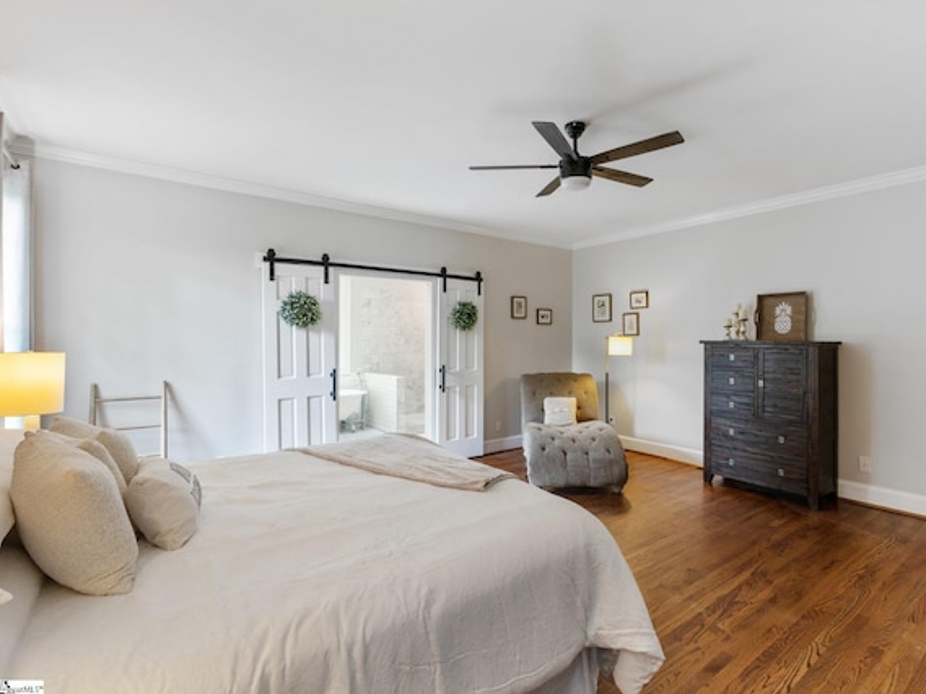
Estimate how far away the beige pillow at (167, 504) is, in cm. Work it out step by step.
Opposite edges: (165, 458), (165, 550)
True size ≈ 27.8 cm
Size in pixels = 550 − 458 = 92 px
Focal length ≈ 490 px
Distance from the camera = focal length × true size / size in pixels = 490 × 27.8 / 92 = 148.1 cm
